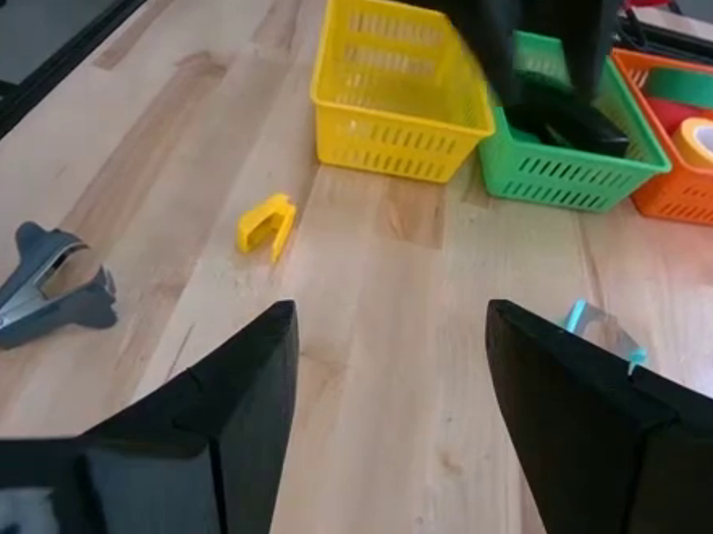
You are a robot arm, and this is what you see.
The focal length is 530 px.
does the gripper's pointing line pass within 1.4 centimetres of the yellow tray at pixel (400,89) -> No.
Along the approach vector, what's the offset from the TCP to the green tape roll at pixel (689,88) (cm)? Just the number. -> 31.1
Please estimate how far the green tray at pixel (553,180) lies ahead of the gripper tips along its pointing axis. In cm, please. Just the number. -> 23.3
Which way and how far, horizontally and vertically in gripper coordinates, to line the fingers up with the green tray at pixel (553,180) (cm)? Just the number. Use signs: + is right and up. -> [11.6, -2.7]
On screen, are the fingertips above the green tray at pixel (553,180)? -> No.
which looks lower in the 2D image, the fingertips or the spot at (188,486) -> The spot at (188,486).
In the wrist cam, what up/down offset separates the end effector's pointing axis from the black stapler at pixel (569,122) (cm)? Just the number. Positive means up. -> 0.3
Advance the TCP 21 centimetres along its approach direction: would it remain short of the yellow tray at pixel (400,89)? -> Yes.
